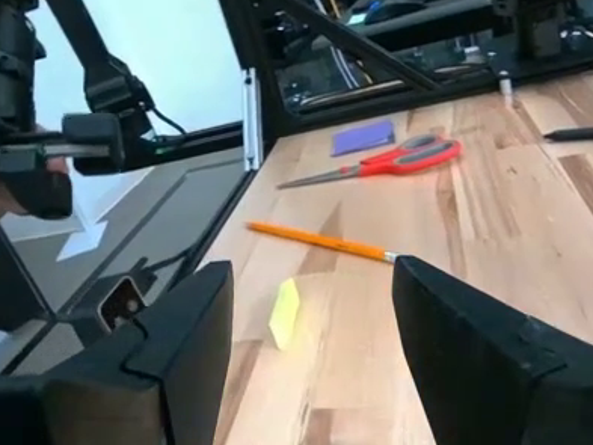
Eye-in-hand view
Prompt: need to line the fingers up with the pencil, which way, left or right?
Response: Right.

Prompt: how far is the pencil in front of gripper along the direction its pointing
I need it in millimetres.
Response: 240 millimetres.

